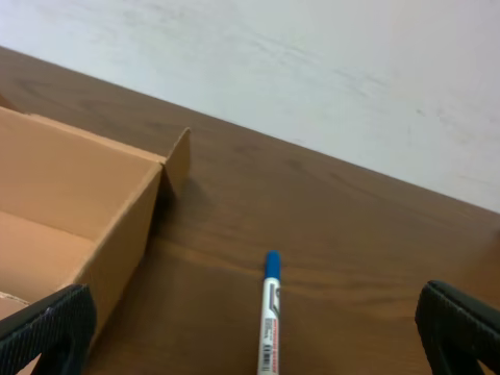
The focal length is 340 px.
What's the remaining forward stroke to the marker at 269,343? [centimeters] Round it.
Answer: ~11 cm
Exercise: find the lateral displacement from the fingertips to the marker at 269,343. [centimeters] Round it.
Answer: Right: 1 cm
